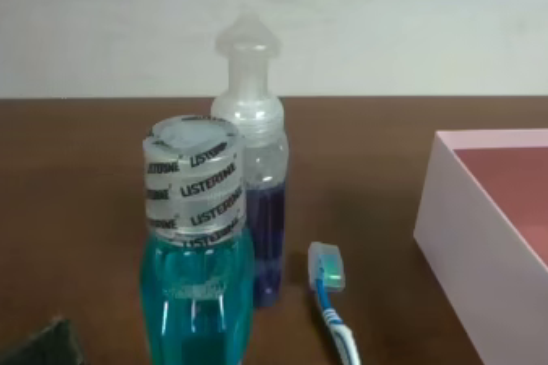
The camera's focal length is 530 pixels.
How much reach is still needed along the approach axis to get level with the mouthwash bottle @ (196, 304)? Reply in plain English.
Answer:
The mouthwash bottle @ (196, 304) lies ahead of the gripper tips, along the gripper axis, by 2.1 in.
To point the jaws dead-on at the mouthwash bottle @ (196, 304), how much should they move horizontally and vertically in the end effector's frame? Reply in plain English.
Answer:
To line the gripper up with the mouthwash bottle @ (196, 304) in its own frame, it should move 1.7 in to the left and 1.5 in down.
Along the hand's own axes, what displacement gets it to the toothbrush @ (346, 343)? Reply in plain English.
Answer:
In the end effector's own frame, reaching the toothbrush @ (346, 343) takes a move of 0.2 in to the right, 6.3 in down and 6.2 in forward.
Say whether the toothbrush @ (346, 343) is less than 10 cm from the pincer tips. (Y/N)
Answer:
N.
